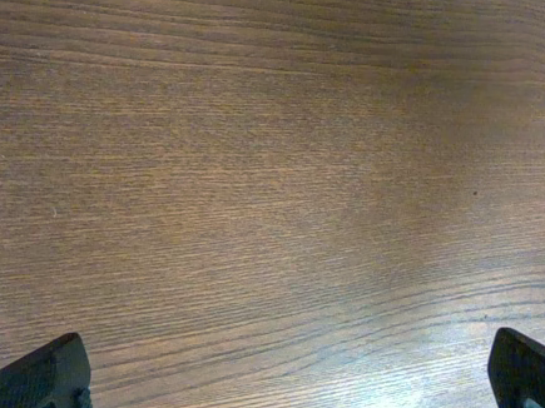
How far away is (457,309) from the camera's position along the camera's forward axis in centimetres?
25.8

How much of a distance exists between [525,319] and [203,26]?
28.1 centimetres

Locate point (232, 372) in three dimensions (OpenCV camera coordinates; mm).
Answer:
(-22, 92, 222)

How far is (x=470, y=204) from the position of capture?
26.0 cm

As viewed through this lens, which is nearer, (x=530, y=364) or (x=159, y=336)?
(x=530, y=364)

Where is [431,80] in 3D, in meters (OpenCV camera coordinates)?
(0.100, -0.078, 0.251)

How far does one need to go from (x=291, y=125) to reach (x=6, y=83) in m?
0.139

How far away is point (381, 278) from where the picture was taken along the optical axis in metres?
0.244

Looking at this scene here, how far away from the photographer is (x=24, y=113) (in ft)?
0.644

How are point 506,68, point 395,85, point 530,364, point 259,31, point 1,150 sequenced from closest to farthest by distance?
point 530,364, point 1,150, point 259,31, point 395,85, point 506,68

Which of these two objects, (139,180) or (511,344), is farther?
(139,180)

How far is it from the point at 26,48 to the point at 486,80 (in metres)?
0.266

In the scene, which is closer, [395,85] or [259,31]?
[259,31]

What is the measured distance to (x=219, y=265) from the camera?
220 millimetres

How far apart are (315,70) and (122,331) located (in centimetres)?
17.4

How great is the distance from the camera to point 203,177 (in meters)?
0.217

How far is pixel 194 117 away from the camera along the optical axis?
0.216 m

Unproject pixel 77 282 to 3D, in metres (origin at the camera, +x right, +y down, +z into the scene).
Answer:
(-0.095, 0.038, 0.203)

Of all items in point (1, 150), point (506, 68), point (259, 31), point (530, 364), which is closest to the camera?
point (530, 364)

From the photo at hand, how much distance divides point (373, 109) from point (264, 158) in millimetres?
74

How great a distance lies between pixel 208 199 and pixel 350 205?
8.2cm

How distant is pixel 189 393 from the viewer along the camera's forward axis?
0.216 meters

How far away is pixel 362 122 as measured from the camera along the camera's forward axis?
0.240 metres
